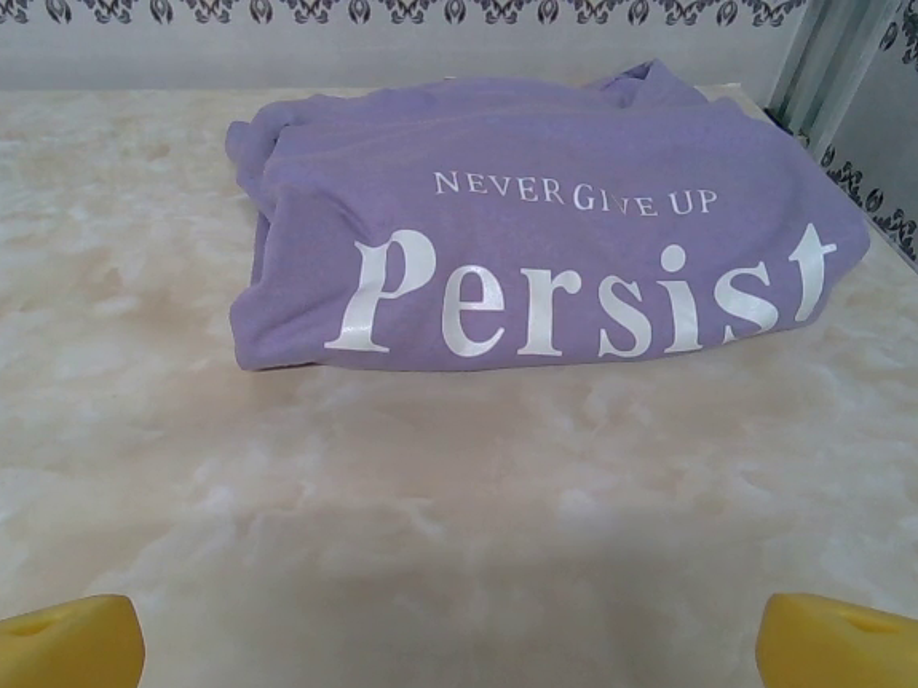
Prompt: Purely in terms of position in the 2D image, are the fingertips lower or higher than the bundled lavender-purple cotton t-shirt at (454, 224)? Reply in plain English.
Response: In the 2D image, the fingertips appear lower than the bundled lavender-purple cotton t-shirt at (454, 224).

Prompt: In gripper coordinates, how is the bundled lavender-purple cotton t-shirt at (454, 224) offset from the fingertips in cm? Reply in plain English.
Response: It needs 0.2 centimetres right, 2.8 centimetres up and 16.0 centimetres forward.

